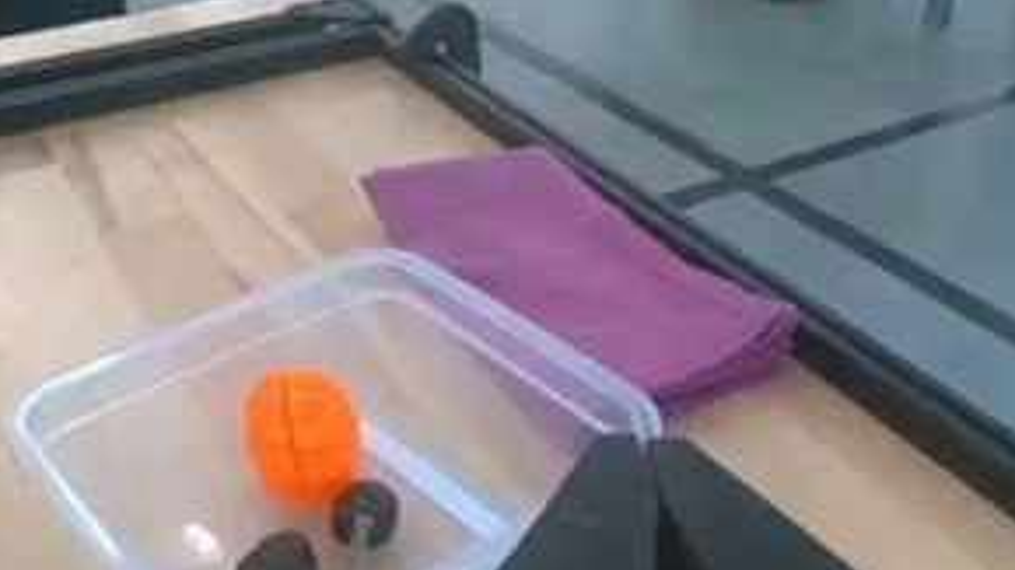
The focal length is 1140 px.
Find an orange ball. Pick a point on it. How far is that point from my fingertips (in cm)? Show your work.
Where the fingertips would meet: pixel (651, 502), depth ~ 10.9 cm
Orange ball: pixel (302, 421), depth ~ 41.4 cm
Ahead = object depth - fingertip depth = 41.4 - 10.9 = 30.5 cm
Right of the fingertips ~ -9.7 cm
Down from the fingertips ~ 2.3 cm
Straight-line distance = sqrt(ahead**2 + right**2 + down**2) = sqrt(30.5**2 + (-9.7)**2 + 2.3**2) = 32.1 cm
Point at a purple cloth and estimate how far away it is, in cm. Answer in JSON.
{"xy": [495, 215], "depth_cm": 60.1}
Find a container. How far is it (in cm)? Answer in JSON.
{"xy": [488, 403], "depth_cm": 45.1}
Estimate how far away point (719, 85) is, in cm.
297.1
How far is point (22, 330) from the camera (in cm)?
54.0
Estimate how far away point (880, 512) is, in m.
0.434
